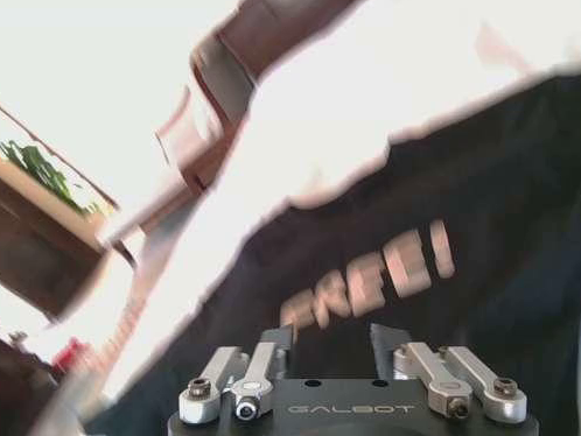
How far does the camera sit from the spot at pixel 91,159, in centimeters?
432 cm
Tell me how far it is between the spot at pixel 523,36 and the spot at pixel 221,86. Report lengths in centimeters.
282 cm
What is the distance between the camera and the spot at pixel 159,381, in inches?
20 in
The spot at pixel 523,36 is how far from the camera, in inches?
21 in
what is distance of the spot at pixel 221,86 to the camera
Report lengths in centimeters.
316 cm
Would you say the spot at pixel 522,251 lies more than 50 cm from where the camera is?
no
